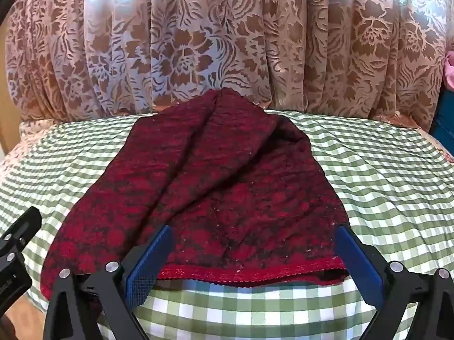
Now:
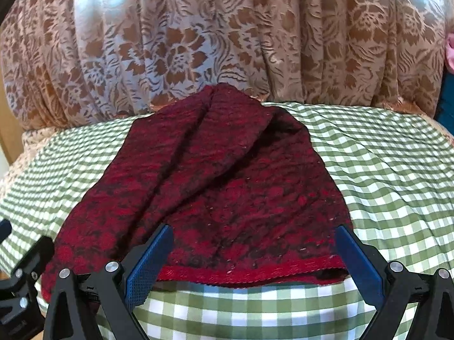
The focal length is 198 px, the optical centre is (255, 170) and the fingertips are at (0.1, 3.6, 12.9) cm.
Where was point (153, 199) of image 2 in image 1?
[162, 198]
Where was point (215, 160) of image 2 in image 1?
[221, 163]
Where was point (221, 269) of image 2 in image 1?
[230, 269]
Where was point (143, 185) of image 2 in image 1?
[151, 184]
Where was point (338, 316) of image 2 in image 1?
[337, 316]
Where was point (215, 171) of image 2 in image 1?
[222, 174]
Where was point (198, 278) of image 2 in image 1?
[208, 277]
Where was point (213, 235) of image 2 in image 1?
[221, 235]
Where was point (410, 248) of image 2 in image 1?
[403, 254]
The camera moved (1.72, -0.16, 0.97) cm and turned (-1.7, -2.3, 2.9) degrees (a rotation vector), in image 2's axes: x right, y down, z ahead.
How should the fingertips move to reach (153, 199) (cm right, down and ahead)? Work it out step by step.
Match in image 1: (162, 198)
Lens distortion: too large to triangulate
Depth by eye ≈ 18.5 cm
Right of the camera ≈ -10.6 cm
Down from the camera ≈ 3.0 cm
Offset = (right, down, depth) - fingertips = (-10.6, 3.0, 18.5) - (0.1, 3.6, 12.9) = (-10.7, -0.6, 5.6) cm
Between the fingers? no
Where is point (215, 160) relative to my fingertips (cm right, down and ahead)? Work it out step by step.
Match in image 1: (221, 163)
Lens distortion: small
Without the rotation = (221, 163) rotated by (1.7, 2.3, -2.9) degrees = (229, 159)
Parallax in x = 229 - 215 = 14 px
Pixels from centre = 229 - 255 = -26 px
Depth = (focal length · move right - pixels from centre · move ahead) / parallax = (198 · 1.72 - (-26) · 0.97) / 14 = (340.56 - (-25.22)) / 14 = 365.78 / 14 = 26.1 cm
Right of the camera = (x - centre x) · depth / focal length = (215 - 255) · 26.1 / 198 = -5.3 cm
Down from the camera = (y - centre y) · depth / focal length = (160 - 170) · 26.1 / 198 = -1.3 cm
Offset = (right, down, depth) - fingertips = (-5.3, -1.3, 26.1) - (0.1, 3.6, 12.9) = (-5.4, -4.9, 13.2) cm
Between the fingers? no
